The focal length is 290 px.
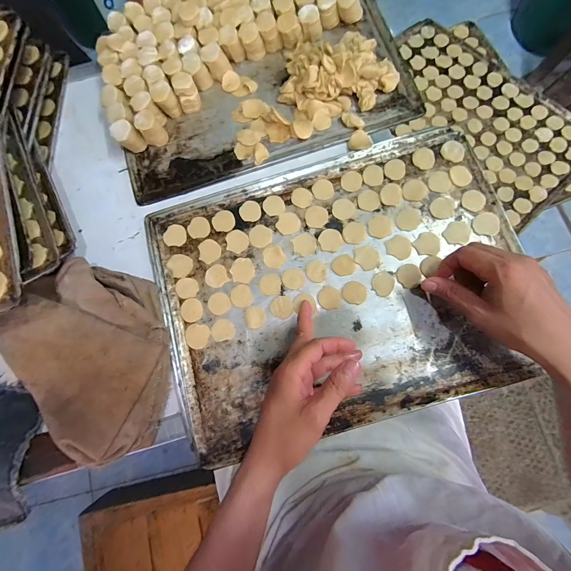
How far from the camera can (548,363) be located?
0.27 metres

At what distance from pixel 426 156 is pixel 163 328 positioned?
0.43m

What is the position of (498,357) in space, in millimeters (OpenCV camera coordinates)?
(257, 86, 354)

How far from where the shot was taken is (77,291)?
14.71 inches

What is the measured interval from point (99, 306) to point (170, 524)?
2.851 ft

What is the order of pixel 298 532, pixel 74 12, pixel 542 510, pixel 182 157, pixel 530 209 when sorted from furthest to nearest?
pixel 74 12 > pixel 542 510 > pixel 530 209 > pixel 182 157 > pixel 298 532

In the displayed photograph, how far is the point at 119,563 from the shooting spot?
0.88 m

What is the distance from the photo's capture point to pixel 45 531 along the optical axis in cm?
105.2

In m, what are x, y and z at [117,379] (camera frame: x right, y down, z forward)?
(-0.206, 0.116, 0.360)

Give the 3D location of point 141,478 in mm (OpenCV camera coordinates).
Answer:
(-517, 692, 1057)

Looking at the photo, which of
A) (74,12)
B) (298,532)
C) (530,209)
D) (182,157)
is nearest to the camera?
(298,532)

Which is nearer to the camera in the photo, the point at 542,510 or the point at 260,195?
the point at 260,195

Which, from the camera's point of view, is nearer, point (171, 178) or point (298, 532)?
point (298, 532)

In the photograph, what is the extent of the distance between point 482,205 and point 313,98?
0.928 feet

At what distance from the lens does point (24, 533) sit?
3.379 feet

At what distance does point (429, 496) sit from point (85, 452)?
38.6 centimetres

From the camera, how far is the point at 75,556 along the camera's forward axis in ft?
3.29

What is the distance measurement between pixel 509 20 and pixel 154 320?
2.14 metres

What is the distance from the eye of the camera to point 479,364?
1.158ft

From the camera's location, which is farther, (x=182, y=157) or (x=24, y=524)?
(x=24, y=524)

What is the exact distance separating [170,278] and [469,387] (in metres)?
0.40

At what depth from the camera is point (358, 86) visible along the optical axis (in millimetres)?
440

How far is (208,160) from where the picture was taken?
0.45 m
